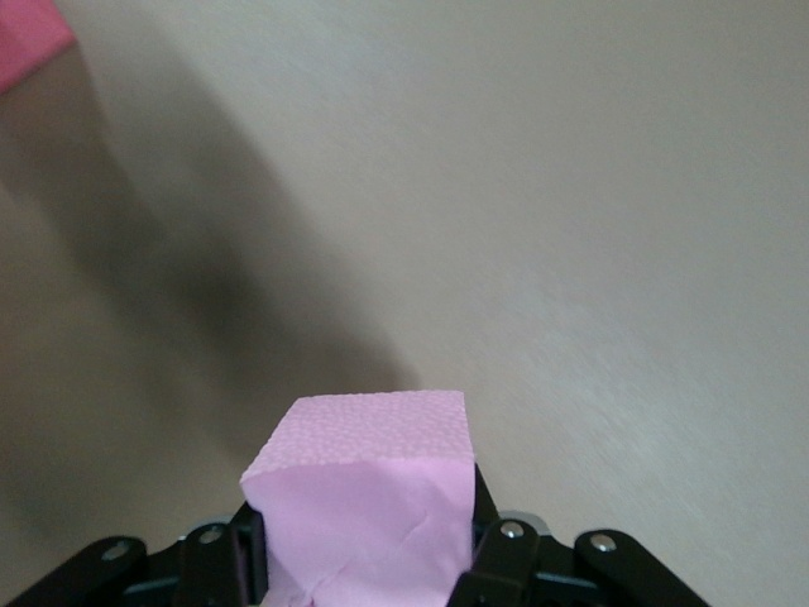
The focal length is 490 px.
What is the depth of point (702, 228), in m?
0.226
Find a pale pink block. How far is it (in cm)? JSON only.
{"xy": [360, 481], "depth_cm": 11.9}
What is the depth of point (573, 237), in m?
0.228
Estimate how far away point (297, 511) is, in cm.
12.1
